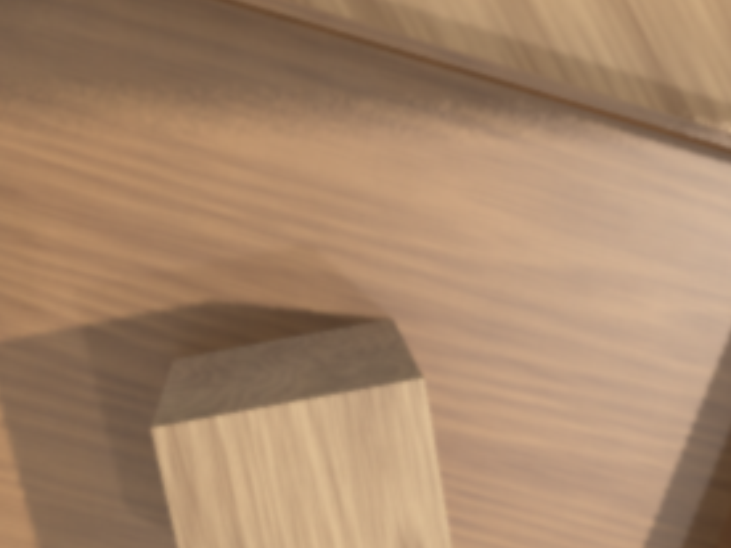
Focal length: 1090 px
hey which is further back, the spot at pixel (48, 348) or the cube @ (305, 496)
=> I think the spot at pixel (48, 348).
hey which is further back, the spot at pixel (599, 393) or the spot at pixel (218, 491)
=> I think the spot at pixel (599, 393).
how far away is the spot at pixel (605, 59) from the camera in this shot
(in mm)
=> Maybe 243 mm.
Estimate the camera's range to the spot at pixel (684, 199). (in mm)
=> 247 mm, roughly.
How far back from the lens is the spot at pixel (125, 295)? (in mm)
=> 239 mm or so.
